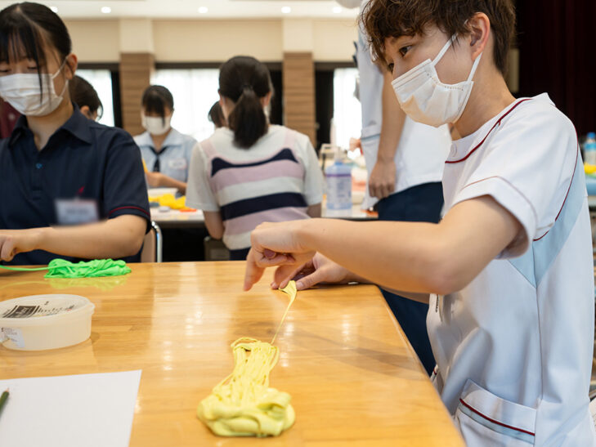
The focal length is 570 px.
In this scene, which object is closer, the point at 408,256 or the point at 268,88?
the point at 408,256

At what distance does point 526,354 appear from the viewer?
2.64ft

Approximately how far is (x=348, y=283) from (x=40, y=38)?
3.47 ft

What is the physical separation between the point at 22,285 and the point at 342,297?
65cm

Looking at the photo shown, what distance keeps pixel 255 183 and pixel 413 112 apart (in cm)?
119

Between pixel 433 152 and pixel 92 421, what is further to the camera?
pixel 433 152

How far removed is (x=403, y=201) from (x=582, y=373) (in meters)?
1.15

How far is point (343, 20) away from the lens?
9.40 m

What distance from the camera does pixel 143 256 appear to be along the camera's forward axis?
5.85 feet

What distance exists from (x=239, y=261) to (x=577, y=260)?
0.79 metres

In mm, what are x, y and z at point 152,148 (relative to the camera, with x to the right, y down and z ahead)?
(-1028, -533, 4067)

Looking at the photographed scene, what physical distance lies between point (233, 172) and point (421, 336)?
92 cm

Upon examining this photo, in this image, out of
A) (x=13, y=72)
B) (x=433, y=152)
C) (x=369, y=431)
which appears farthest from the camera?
(x=433, y=152)

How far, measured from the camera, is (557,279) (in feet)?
2.52

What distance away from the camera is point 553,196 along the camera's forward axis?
71 cm

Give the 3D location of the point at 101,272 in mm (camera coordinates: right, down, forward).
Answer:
(-429, 107, 1264)

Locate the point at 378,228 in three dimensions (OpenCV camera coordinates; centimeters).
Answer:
(10, 1, 69)

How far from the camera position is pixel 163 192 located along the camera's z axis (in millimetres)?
3213

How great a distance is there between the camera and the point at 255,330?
0.88 meters

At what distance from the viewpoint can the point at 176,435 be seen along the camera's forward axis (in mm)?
572

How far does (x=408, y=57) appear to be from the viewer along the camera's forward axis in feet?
2.94

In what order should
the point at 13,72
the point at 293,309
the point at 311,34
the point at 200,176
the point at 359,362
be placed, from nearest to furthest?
1. the point at 359,362
2. the point at 293,309
3. the point at 13,72
4. the point at 200,176
5. the point at 311,34
